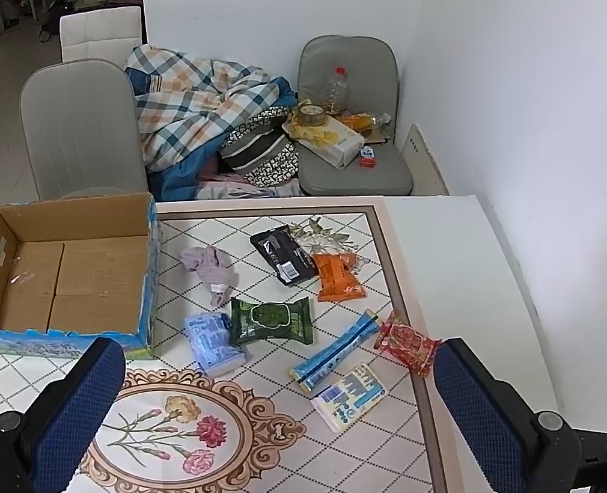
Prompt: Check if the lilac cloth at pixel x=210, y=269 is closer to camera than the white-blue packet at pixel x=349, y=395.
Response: No.

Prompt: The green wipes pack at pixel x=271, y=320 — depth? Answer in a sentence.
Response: The green wipes pack at pixel x=271, y=320 appears at a camera distance of 55.7 centimetres.

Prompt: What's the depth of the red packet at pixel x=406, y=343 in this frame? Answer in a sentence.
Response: Relative to the camera, the red packet at pixel x=406, y=343 sits at a depth of 57.4 centimetres.

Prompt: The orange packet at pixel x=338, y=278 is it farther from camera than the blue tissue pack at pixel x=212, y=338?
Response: Yes.

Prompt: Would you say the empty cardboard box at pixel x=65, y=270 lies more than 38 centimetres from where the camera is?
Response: Yes.

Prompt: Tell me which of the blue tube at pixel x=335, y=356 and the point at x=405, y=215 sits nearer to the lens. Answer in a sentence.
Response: Comparing the blue tube at pixel x=335, y=356 and the point at x=405, y=215, the smaller distance from the camera belongs to the blue tube at pixel x=335, y=356.

